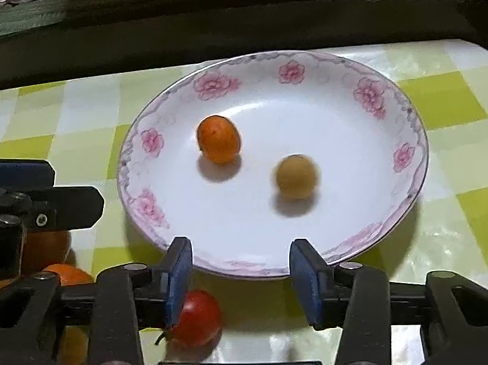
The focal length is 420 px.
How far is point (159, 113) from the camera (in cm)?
28.0
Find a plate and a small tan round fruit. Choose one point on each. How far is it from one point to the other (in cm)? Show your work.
Plate: pixel (326, 108), depth ≈ 28.5 cm
Small tan round fruit: pixel (295, 175), depth ≈ 22.9 cm
Gap across the image ≈ 5.1 cm
Depth gap = 28.5 − 22.9 = 5.6 cm
Straight-line distance = √(gap across the image² + depth gap²) = √(5.1² + 5.6²) = 7.6 cm
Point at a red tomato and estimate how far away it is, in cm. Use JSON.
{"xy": [200, 318], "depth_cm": 18.1}
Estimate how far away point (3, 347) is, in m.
0.055
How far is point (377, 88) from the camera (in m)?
0.265
